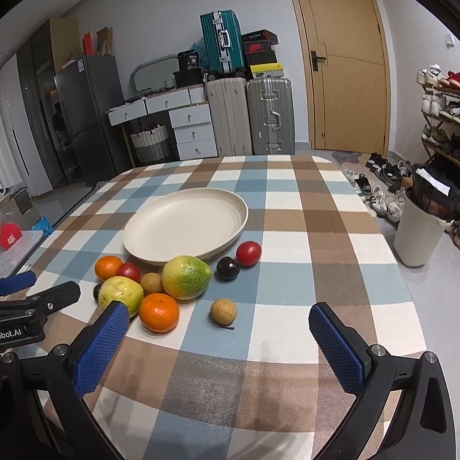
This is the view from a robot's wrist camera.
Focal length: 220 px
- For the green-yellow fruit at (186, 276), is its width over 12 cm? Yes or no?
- No
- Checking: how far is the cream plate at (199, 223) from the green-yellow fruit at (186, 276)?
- Straight line: 15 cm.
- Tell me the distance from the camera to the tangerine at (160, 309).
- It's roughly 20 cm from the lens.
